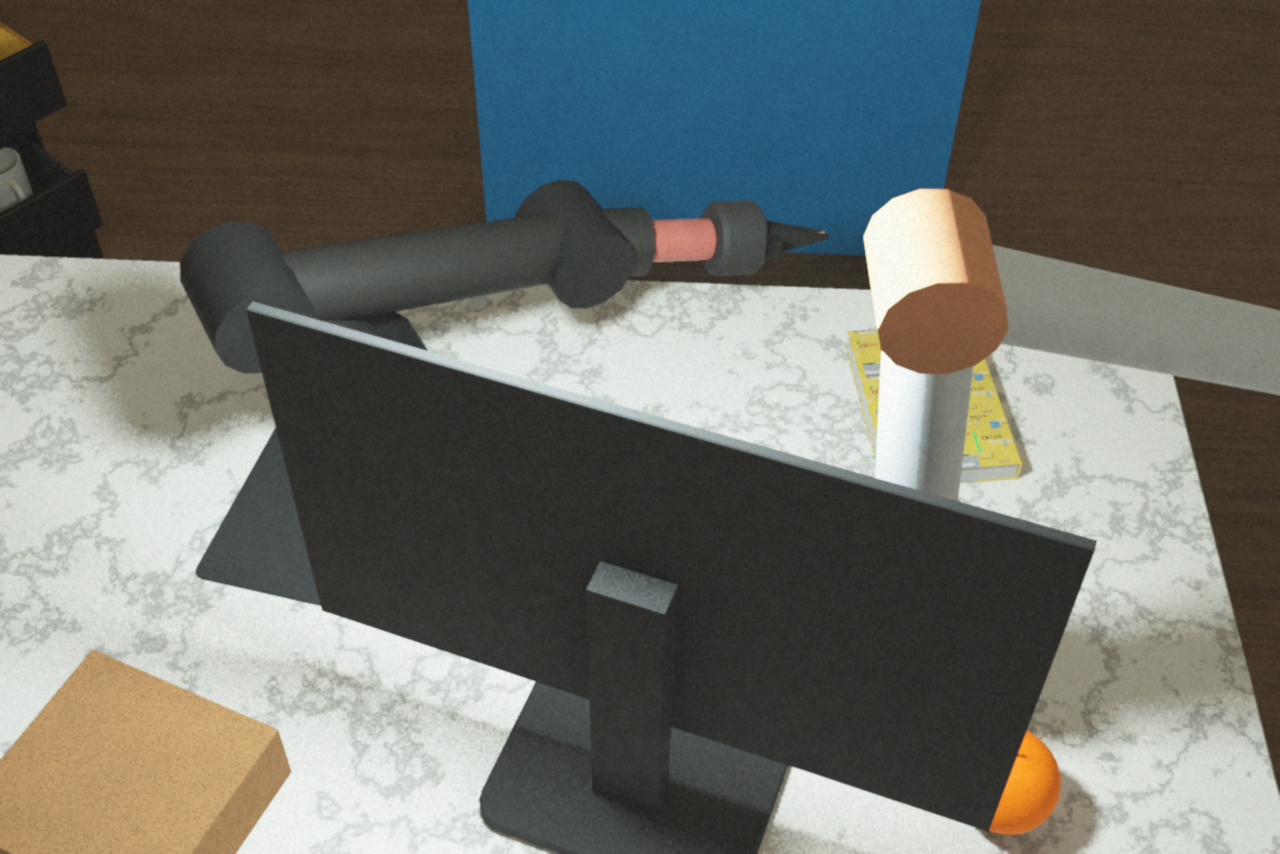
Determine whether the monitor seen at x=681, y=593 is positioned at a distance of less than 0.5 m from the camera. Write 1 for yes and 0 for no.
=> 0
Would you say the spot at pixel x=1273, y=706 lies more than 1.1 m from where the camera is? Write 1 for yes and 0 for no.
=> 1
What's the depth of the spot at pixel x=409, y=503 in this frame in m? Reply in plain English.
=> About 1.06 m from the camera.
